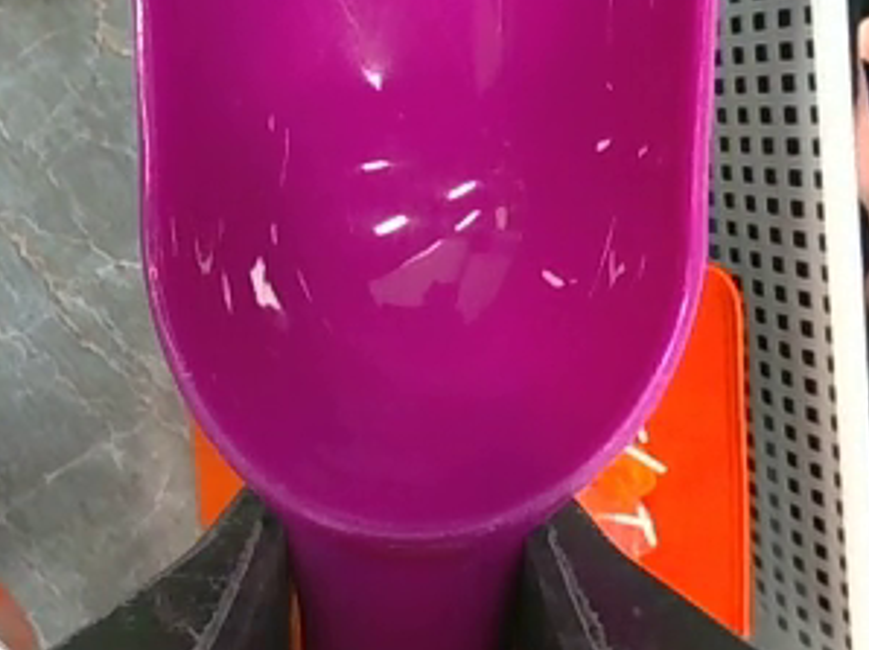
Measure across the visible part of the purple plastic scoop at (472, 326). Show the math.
Real span ≈ 5.5 cm
Endpoints: (161, 326), (683, 326)
Span in pixels = 683 − 161 = 522 px
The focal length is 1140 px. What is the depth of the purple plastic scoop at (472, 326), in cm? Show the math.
Distance from the camera = focal length × real span / span in pixels = 1140 × 5.5 / 522 = 12.0 cm
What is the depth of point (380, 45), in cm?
13.0
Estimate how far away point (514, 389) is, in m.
0.125
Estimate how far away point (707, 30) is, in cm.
11.1
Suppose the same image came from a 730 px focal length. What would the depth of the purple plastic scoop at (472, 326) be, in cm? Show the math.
Distance from the camera = focal length × real span / span in pixels = 730 × 5.5 / 522 = 7.7 cm
